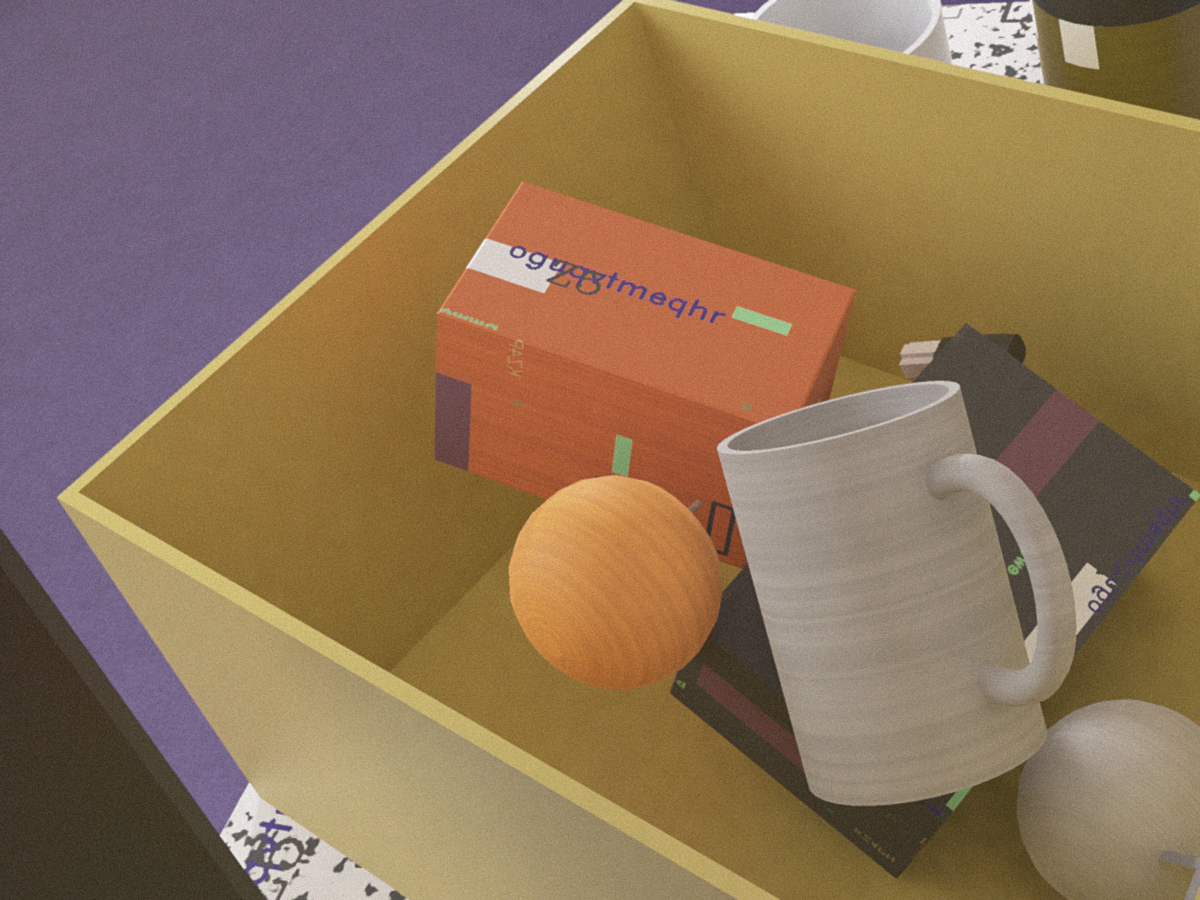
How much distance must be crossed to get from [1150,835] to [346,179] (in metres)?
2.13

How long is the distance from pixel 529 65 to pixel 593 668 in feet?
7.09

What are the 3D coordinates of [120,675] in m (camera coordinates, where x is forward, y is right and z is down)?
(2.061, -0.493, 0.232)

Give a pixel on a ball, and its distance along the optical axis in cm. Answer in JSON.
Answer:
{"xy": [1113, 801], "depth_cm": 58.8}

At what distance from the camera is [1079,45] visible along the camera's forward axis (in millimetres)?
726

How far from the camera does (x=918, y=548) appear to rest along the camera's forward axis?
0.54 m

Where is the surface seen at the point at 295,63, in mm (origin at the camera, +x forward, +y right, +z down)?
(2860, -434, -551)

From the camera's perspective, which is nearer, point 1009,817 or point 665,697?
point 1009,817

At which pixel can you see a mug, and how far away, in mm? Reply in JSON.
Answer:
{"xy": [898, 593], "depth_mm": 543}

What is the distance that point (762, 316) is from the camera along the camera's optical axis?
0.66m

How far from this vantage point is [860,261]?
31.32 inches

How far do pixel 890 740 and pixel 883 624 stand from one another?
1.30 inches

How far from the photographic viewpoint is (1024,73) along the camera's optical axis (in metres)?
0.96

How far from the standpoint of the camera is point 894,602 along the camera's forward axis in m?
0.54

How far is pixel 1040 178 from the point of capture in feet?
2.27

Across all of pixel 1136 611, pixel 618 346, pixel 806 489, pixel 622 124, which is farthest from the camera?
pixel 622 124

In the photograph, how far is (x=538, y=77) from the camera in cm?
75.9

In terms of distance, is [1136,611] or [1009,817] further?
[1136,611]

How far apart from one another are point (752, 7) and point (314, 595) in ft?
6.54
